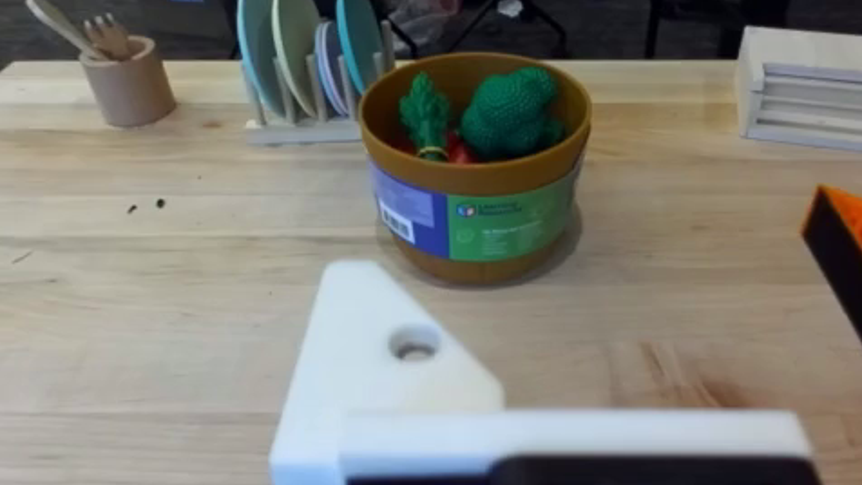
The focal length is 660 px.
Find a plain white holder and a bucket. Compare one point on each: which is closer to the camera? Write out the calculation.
Plain white holder: at (323, 129), depth: about 53.9 cm
Bucket: at (477, 218), depth: about 36.5 cm
Comparison: 36.5 < 53.9
Closer: bucket
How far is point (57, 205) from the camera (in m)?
0.477
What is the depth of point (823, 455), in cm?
31.6
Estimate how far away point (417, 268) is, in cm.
42.2
